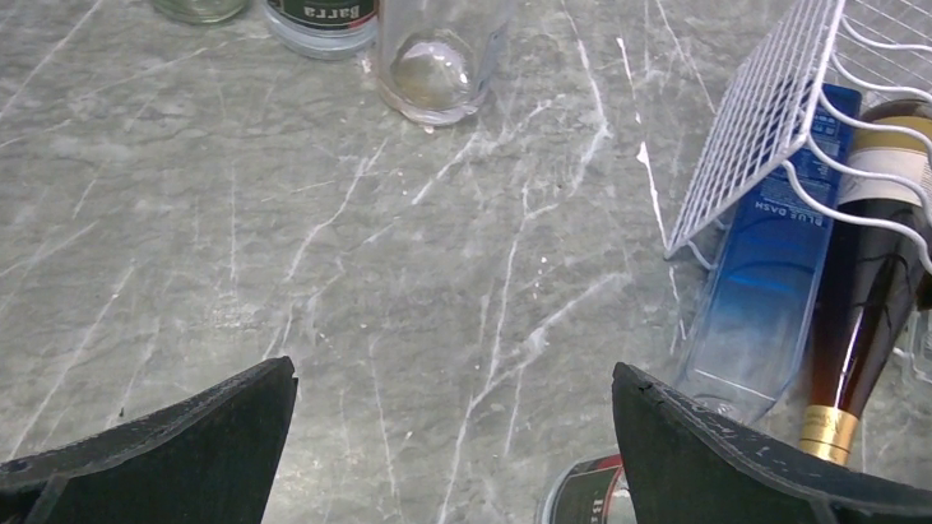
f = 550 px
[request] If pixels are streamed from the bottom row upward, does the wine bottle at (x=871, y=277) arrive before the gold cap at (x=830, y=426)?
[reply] No
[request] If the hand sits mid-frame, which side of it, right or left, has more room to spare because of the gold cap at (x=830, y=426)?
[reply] Left
